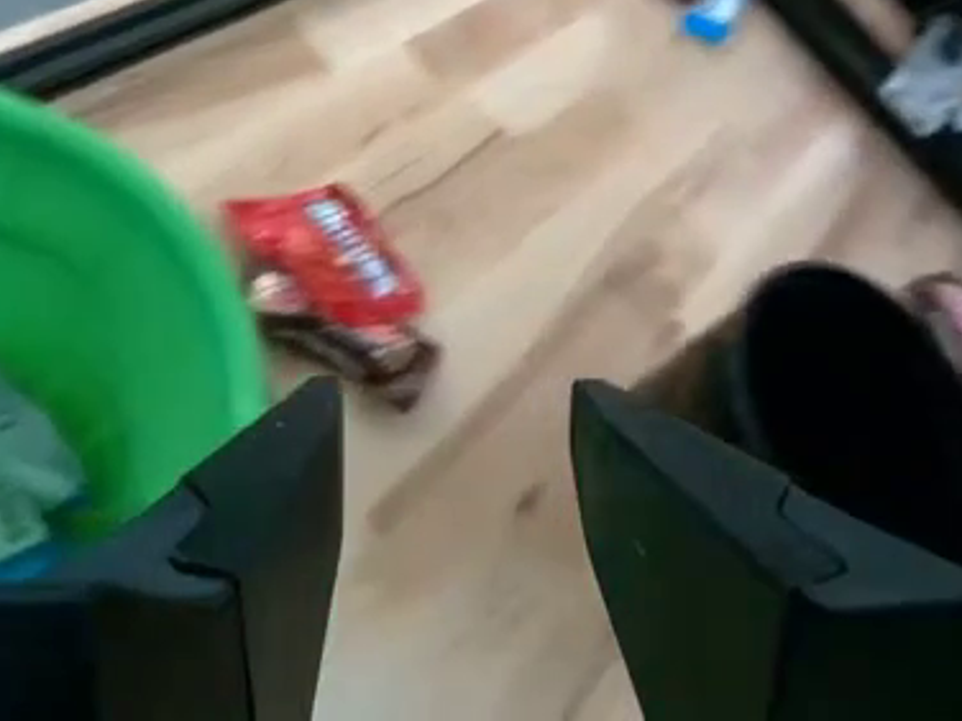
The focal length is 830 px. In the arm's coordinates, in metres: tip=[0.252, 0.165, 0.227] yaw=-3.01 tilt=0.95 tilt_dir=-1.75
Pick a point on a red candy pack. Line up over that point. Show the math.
Red candy pack: pixel (308, 231)
Where the gripper would land: (162, 631)
Offset right in the image ≈ 0.041 m
Offset up in the image ≈ 0.169 m
Image right, in the arm's axes = (cos(yaw), sin(yaw)) = (cos(-3.01), sin(-3.01)) = (-0.991, -0.131)
Image up, in the arm's axes = (-sin(yaw), cos(yaw)) = (0.131, -0.991)
Move = offset right × image right + offset up × image up = 0.041 × (-0.991, -0.131) + 0.169 × (0.131, -0.991) = (-0.018, -0.173) m
New position = tip + move = (0.252, 0.165) + (-0.018, -0.173) = (0.234, -0.008) m
Length of the move = √((-0.018)² + (-0.173)²) = 0.174 m
Lined up before the move (within 0.02 m)? 0.174 ≥ 0.02, so no
